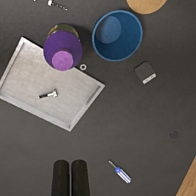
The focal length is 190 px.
**Question:** How far back from the lens is the cup at (117, 36)?
**Answer:** 42.2cm

**Question:** Determine whether the bottle at (62, 45) or the tray at (43, 79) is closer to the camera.
**Answer:** the bottle

**Question:** The plug at (145, 72) further away than the spot at pixel (59, 19)? Return a boolean.
**Answer:** true

